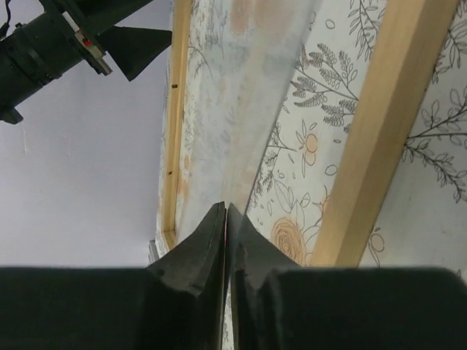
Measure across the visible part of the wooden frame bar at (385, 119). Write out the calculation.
True size ≈ 2.3 cm
Edge pixels: (357, 109), (410, 129)
Apparent size = √((410 − 357)² + (129 − 109)²) = 57 px
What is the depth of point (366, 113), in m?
0.14
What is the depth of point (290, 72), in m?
0.20
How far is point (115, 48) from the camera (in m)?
0.40
